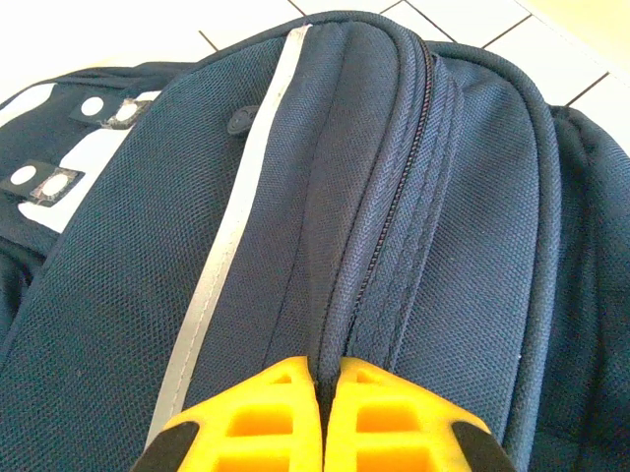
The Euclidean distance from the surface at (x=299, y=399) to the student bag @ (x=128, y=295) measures 9.9 centimetres.
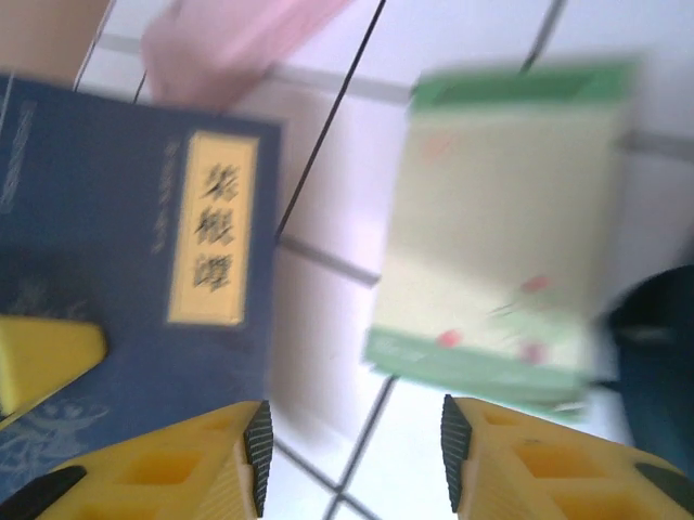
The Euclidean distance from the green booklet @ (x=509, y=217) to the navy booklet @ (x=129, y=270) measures 16.3 centimetres.
